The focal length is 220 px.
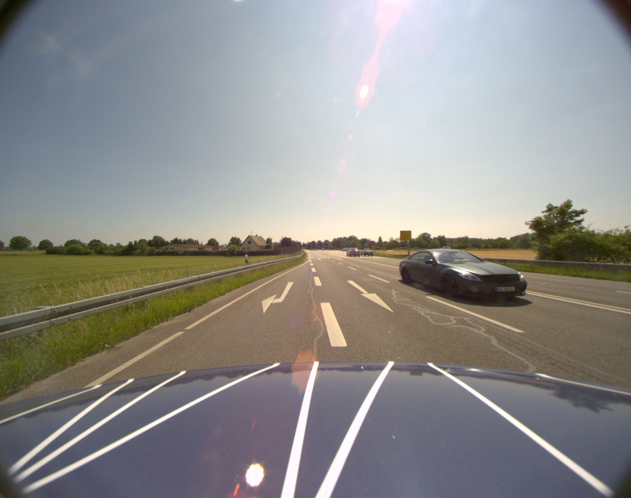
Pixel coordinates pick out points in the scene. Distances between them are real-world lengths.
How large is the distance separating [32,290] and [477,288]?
81.1 feet

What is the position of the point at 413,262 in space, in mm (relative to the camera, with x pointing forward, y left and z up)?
(8817, -3854, -425)

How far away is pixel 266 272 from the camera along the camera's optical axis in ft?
44.8

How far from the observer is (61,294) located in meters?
12.3

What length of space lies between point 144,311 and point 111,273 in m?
24.6

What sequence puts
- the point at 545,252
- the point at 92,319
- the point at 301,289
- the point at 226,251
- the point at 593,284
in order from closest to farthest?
the point at 92,319
the point at 301,289
the point at 593,284
the point at 545,252
the point at 226,251

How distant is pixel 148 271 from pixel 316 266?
63.3 ft

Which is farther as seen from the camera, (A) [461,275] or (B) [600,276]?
(B) [600,276]

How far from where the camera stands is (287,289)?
929 centimetres

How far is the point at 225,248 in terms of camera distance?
254 ft

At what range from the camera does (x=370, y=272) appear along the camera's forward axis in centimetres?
1477

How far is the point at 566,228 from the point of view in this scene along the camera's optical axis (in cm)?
1663

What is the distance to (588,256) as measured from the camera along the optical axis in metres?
15.1

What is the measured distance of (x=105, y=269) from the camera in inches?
1091

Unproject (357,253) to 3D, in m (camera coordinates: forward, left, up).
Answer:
(39.33, -7.22, -0.44)

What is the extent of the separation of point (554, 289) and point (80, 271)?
130 ft

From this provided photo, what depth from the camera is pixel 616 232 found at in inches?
545

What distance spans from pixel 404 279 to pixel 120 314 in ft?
30.6

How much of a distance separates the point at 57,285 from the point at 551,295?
1089 inches

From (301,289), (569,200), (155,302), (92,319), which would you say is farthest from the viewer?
(569,200)

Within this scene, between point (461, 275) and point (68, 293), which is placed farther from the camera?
point (68, 293)

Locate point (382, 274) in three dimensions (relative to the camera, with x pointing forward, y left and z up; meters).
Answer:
(13.50, -4.00, -1.40)

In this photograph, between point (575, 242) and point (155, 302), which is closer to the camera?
point (155, 302)
